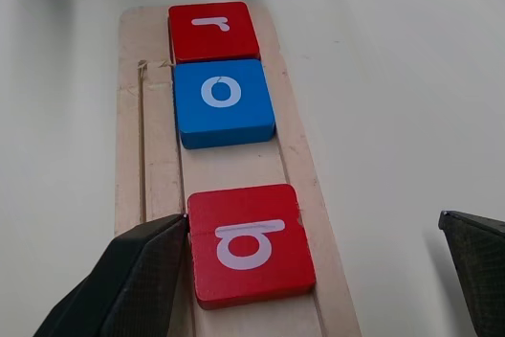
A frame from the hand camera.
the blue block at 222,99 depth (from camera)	13.0 cm.
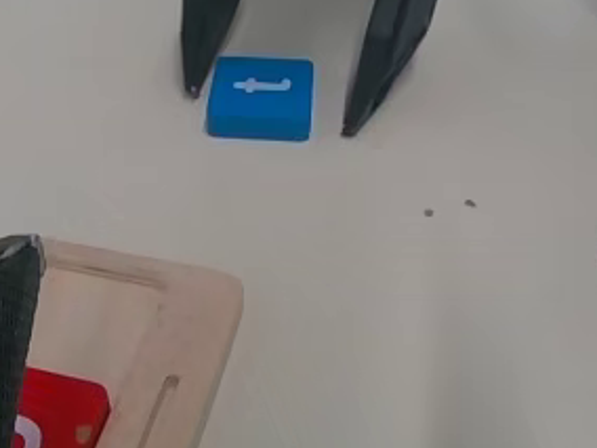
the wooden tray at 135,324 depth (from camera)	18.9 cm.
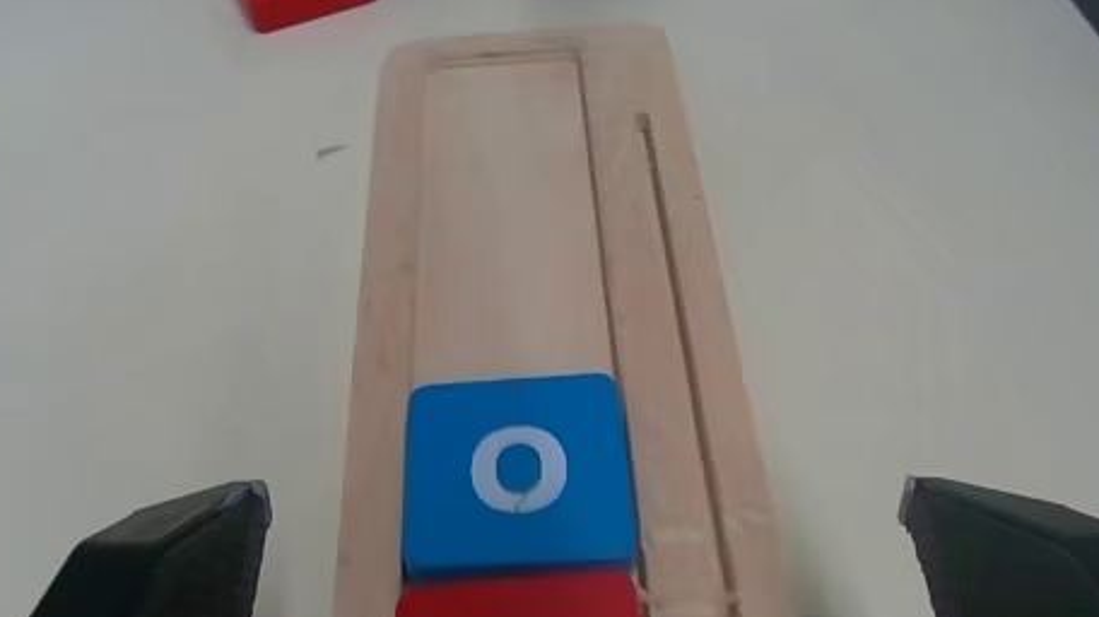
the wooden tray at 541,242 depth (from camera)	16.7 cm.
